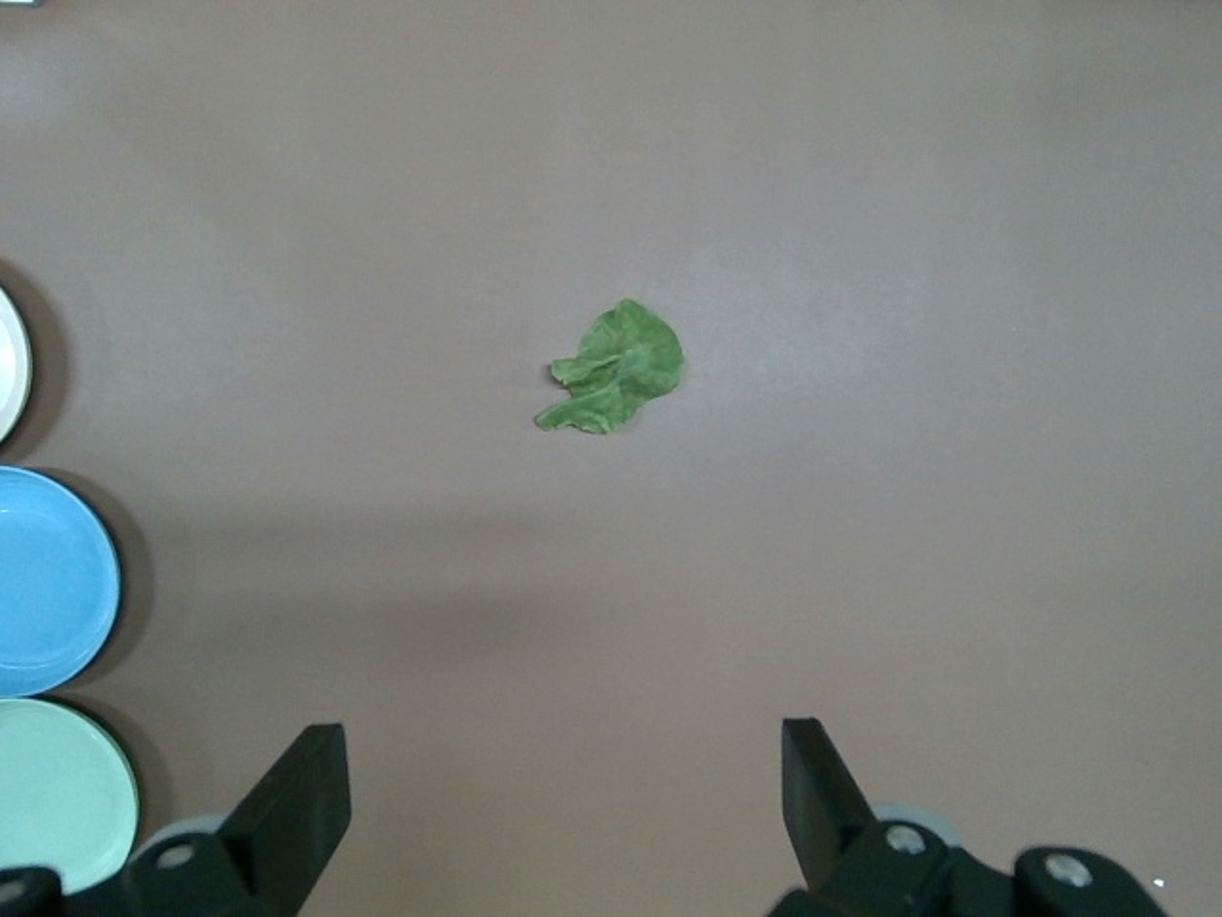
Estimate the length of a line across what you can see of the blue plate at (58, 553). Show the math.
Physical span ≈ 17.1 cm
Edges: (60, 484), (60, 682)
Apparent span = 682 - 484 = 198 px
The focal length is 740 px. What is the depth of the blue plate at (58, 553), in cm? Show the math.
Distance from the camera = focal length × physical span / apparent span = 740 × 17.1 / 198 = 63.9 cm
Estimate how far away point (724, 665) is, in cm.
64.9
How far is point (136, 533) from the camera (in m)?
0.641
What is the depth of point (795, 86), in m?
0.616
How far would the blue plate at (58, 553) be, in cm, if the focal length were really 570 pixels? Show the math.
Distance from the camera = focal length × physical span / apparent span = 570 × 17.1 / 198 = 49.2 cm
